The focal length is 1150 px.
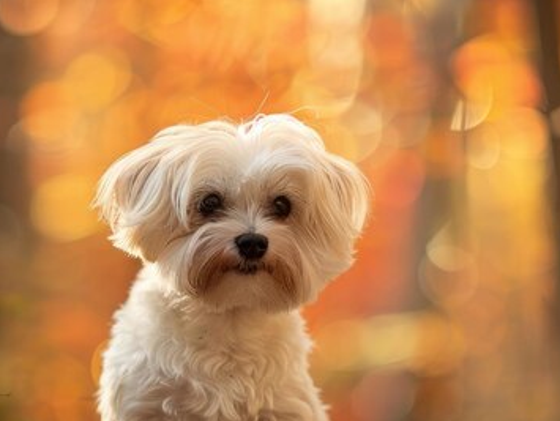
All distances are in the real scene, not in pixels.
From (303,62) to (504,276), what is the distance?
690 centimetres

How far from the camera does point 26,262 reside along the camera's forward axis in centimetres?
1370

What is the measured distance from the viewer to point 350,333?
13.7 m

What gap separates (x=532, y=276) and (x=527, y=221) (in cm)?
93

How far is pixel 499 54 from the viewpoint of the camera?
38.8 feet

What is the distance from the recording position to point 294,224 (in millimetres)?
4040

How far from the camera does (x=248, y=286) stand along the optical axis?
12.7 feet

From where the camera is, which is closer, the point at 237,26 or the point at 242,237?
the point at 242,237

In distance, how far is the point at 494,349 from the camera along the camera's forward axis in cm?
1711

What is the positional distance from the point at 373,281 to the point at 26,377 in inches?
203

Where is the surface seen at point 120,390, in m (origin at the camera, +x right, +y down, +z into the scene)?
(-0.54, 0.61, 3.92)

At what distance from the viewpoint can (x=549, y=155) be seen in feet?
21.6

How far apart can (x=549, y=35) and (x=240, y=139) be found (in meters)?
3.25

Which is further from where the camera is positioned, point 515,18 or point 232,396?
point 515,18

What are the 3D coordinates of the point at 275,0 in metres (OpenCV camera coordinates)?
(-0.05, -2.08, 11.48)

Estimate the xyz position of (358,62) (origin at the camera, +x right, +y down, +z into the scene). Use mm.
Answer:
(873, -1638, 12759)

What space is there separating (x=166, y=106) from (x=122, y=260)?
7.40ft

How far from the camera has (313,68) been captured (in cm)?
1221

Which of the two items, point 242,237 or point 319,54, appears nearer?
point 242,237

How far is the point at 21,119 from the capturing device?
43.1ft

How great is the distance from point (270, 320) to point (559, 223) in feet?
9.96
